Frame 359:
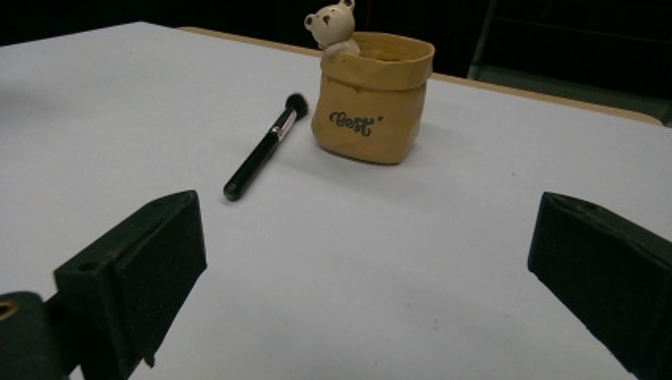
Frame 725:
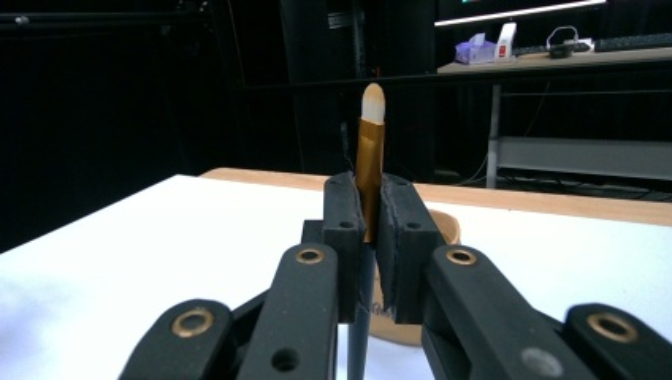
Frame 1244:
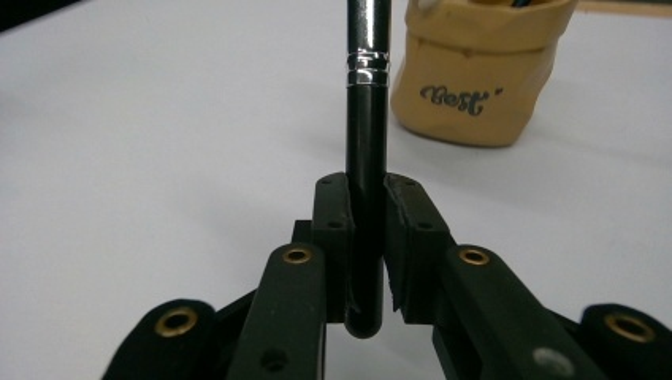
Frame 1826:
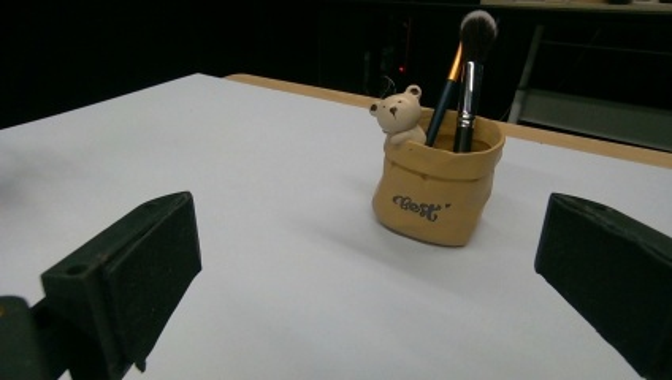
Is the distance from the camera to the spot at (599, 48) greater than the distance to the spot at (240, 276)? Yes.
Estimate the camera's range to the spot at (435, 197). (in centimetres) Around 22.3 cm.
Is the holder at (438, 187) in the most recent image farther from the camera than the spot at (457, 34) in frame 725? No.
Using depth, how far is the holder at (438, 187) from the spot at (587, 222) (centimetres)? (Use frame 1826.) Around 14.3 cm.
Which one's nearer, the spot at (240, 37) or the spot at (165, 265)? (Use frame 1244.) The spot at (165, 265).
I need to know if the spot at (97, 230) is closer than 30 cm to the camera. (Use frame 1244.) Yes.
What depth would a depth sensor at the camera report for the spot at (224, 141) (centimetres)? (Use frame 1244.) Around 22.7 cm.
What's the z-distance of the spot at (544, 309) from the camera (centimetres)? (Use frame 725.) Around 25.4 cm.
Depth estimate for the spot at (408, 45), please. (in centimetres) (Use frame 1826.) Around 192.5 cm.
